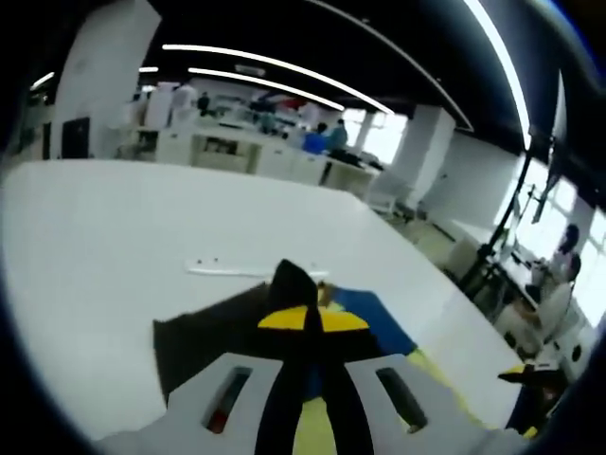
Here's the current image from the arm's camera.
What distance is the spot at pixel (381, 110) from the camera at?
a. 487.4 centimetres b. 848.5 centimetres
a. 487.4 centimetres

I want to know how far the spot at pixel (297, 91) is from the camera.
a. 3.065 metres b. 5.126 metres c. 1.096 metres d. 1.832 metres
b. 5.126 metres

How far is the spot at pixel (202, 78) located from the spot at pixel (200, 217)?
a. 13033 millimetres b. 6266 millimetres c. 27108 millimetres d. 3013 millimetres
b. 6266 millimetres

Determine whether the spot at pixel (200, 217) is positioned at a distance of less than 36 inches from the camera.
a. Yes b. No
a. Yes

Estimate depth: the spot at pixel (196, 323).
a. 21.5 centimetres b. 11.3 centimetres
a. 21.5 centimetres

